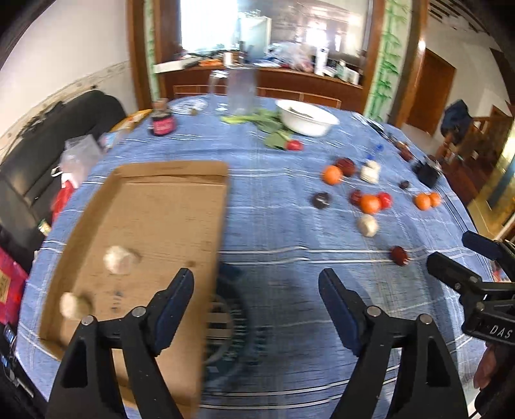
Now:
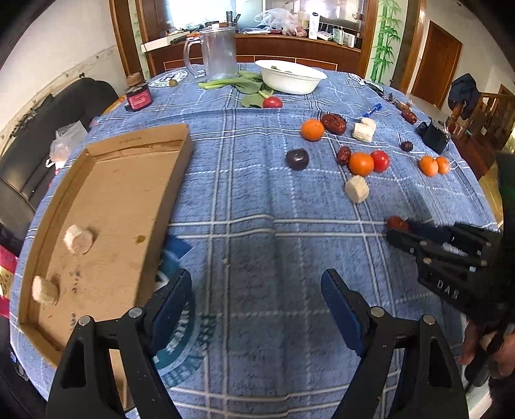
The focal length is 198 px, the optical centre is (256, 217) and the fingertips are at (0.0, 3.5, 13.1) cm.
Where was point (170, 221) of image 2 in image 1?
[218, 249]
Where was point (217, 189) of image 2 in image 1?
[257, 223]
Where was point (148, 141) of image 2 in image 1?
[187, 172]
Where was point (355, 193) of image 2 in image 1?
[366, 229]
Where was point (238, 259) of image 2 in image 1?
[281, 282]
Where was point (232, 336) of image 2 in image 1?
[282, 343]
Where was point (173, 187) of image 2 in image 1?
[220, 220]
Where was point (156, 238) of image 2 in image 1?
[209, 264]
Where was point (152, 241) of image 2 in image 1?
[204, 267]
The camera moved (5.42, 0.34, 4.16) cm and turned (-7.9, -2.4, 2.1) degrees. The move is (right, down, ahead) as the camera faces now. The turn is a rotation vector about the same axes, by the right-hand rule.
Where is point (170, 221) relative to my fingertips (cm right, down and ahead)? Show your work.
Same point in image 1: (218, 249)
Lens distortion: too large to triangulate
Depth by eye ≈ 18.9 cm
Right of the camera ≈ -8.9 cm
Down from the camera ≈ 0.4 cm
From the fingertips = (right, down, depth) - fingertips = (-8.9, 0.4, 18.9) - (0.0, 3.5, 13.1) = (-8.9, -3.1, 5.8) cm
Between the fingers? no
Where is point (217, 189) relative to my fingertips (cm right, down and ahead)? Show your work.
Same point in image 1: (257, 223)
Lens distortion: small
Corrected for the turn = (257, 223) rotated by (7.9, 2.4, -2.1) degrees = (265, 195)
Disparity in x = 265 - 217 = 48 px
Pixels from centre = 265 - 256 = 9 px
Depth = (focal length · move right - pixels from centre · move ahead) / disparity = (198 · 5.42 - 9 · 4.16) / 48 = (1073.16 - 37.44) / 48 = 1035.72 / 48 = 21.6 cm
Right of the camera = (x - centre x) · depth / focal length = (217 - 256) · 21.6 / 198 = -4.3 cm
Down from the camera = (y - centre y) · depth / focal length = (189 - 217) · 21.6 / 198 = -3.1 cm
From the fingertips = (right, down, depth) - fingertips = (-4.3, -3.1, 21.6) - (0.0, 3.5, 13.1) = (-4.3, -6.6, 8.5) cm
Between the fingers? no
